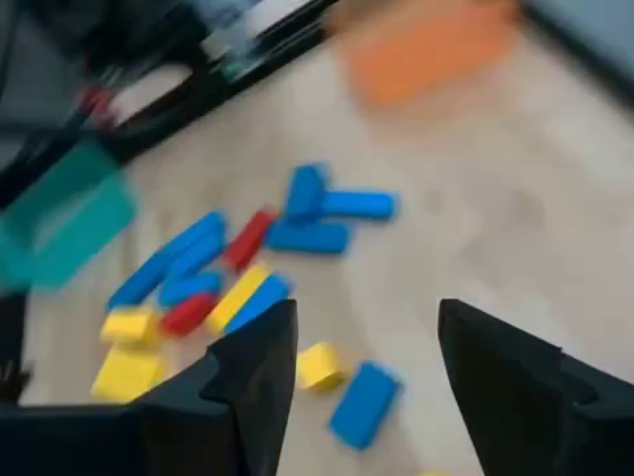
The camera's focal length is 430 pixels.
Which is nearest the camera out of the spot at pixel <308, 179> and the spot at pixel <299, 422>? the spot at pixel <299, 422>
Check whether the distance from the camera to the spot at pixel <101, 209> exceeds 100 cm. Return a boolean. false
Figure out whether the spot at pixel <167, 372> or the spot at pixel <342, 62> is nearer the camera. the spot at pixel <167, 372>
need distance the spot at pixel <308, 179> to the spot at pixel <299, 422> about 23.8 cm
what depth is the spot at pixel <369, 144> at about 47.7 cm
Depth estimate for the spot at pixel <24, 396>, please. about 51.9 cm
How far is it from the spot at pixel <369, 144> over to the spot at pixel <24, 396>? about 50.6 cm
